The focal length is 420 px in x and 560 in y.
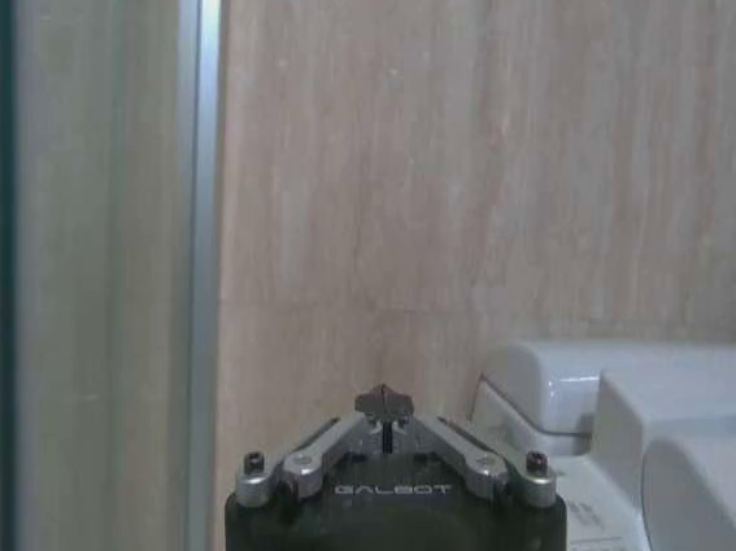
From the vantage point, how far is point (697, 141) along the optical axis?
2.306ft

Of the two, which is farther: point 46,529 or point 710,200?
point 710,200

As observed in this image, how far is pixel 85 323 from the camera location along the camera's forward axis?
0.500 meters

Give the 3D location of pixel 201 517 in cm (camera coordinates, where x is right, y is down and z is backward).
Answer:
(-21.9, 23.9, -55.2)

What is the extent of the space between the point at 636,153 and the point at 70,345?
2.742 feet

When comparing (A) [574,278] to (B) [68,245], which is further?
(A) [574,278]

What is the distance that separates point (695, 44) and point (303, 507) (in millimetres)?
871

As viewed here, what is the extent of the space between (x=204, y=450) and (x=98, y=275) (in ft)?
0.679

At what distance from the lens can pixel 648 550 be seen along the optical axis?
36.1 cm

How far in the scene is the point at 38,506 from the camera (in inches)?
19.67

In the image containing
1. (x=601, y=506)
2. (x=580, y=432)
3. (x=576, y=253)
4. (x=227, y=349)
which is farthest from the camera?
(x=576, y=253)

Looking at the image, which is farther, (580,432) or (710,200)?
(710,200)

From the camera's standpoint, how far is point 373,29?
1.924 ft

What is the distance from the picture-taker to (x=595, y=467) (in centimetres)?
42.5

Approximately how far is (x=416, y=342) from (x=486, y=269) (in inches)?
5.32

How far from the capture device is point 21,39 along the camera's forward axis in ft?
1.562

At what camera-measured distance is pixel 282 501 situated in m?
0.125

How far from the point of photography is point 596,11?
654 mm

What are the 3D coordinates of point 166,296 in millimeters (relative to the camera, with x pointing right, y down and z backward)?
(-243, 19, -507)

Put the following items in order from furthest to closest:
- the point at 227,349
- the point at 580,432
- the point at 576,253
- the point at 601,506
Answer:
the point at 576,253 → the point at 227,349 → the point at 580,432 → the point at 601,506

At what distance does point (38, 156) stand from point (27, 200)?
0.133 ft

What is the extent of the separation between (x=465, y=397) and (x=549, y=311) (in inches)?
6.67

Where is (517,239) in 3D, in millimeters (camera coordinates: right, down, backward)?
(226, -41, -639)
